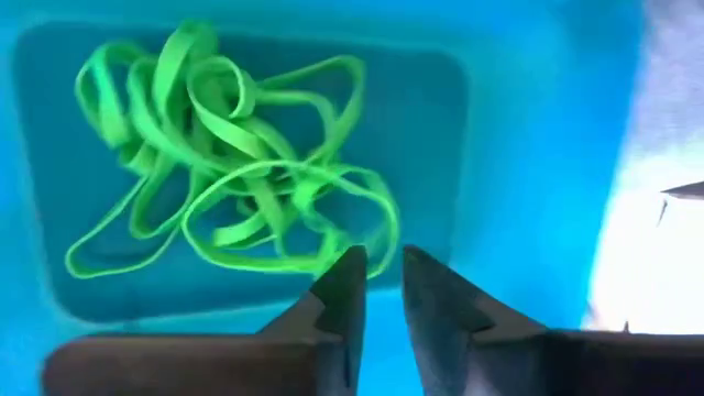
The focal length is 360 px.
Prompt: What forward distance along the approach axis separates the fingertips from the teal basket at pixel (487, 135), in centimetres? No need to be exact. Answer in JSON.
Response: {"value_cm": 6}

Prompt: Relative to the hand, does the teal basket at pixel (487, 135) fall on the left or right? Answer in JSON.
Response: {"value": "right"}

